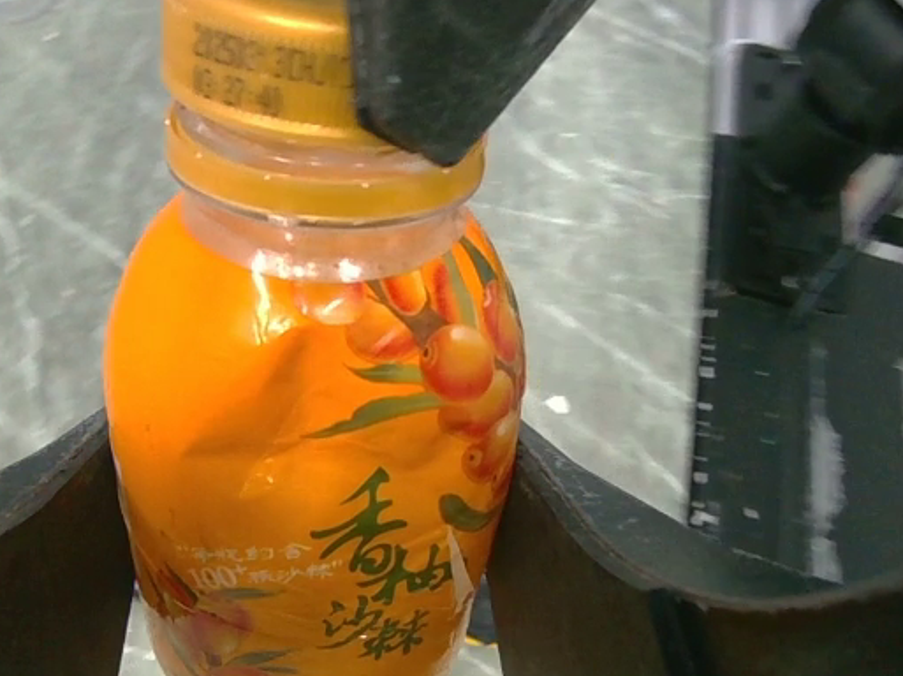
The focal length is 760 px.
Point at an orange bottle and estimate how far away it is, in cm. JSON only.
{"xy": [314, 340], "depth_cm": 8.8}
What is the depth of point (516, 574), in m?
0.112
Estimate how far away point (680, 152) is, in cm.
49.0
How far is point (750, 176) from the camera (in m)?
0.469
